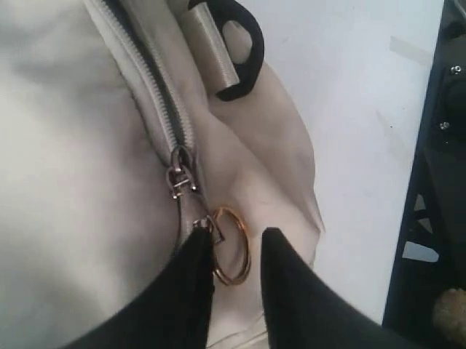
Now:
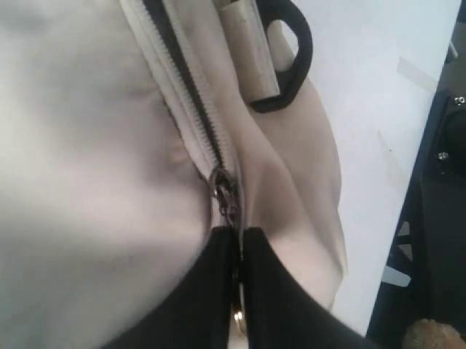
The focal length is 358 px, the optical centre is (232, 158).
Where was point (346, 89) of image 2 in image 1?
[340, 74]
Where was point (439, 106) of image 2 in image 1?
[436, 78]
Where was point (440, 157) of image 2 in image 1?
[442, 127]
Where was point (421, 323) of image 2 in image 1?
[449, 294]
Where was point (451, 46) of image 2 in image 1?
[442, 18]
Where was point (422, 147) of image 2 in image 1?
[424, 120]
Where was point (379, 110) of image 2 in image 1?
[375, 90]
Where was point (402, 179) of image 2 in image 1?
[406, 153]
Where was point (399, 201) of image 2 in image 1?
[405, 174]
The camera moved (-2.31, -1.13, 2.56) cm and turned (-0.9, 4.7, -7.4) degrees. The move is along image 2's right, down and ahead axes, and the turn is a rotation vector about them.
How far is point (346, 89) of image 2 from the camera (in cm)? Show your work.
In image 1: (340, 74)
Lens distortion: small
Without the rotation = (340, 74) rotated by (0.9, -4.7, 7.4) degrees = (319, 82)
Disparity in x = 319 − 346 = -27 px
Pixels from centre = 319 − 232 = 87 px
Depth = (focal length × move right − pixels from centre × move ahead) ÷ disparity = (358 × (-2.31) − 87 × 2.56) ÷ (-27) = (-826.98 − 222.72) ÷ (-27) = -1049.7 ÷ (-27) = 38.9 cm
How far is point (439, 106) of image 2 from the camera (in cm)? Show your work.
In image 1: (436, 78)
Lens distortion: small
Without the rotation = (436, 78) rotated by (0.9, -4.7, 7.4) degrees = (408, 100)
Disparity in x = 408 − 439 = -31 px
Pixels from centre = 408 − 232 = 176 px
Depth = (focal length × move right − pixels from centre × move ahead) ÷ disparity = (358 × (-2.31) − 176 × 2.56) ÷ (-31) = (-826.98 − 450.56) ÷ (-31) = -1277.54 ÷ (-31) = 41.2 cm
